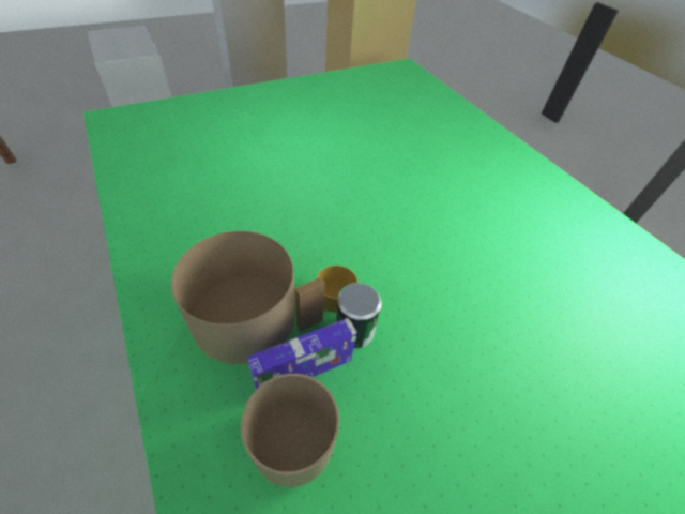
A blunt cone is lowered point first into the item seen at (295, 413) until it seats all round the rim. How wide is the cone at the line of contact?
13 centimetres
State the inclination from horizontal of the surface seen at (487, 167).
0 degrees
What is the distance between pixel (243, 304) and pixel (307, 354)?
22 centimetres
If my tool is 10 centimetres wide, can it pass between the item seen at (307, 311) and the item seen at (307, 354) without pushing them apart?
No
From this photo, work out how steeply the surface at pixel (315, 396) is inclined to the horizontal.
88 degrees
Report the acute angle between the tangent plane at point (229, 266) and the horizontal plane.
89 degrees
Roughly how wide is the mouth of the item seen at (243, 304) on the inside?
19 centimetres
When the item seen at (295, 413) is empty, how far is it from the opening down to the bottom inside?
9 centimetres
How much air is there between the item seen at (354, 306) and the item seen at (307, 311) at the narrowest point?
3 centimetres
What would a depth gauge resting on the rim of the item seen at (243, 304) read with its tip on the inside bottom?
13 centimetres
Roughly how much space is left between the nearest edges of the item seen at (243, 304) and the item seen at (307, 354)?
4 centimetres
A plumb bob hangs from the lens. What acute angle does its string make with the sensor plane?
49 degrees
